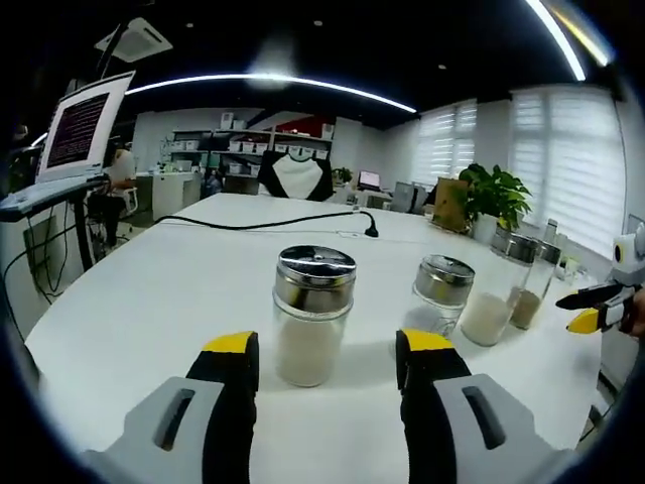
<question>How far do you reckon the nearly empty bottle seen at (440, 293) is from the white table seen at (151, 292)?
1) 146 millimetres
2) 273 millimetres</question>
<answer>2)</answer>
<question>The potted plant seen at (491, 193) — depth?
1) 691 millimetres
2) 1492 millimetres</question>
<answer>1)</answer>
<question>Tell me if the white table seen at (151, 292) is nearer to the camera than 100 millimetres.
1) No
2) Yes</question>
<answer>1)</answer>
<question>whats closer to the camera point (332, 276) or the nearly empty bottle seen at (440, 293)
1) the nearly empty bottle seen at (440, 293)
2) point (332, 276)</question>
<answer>2)</answer>
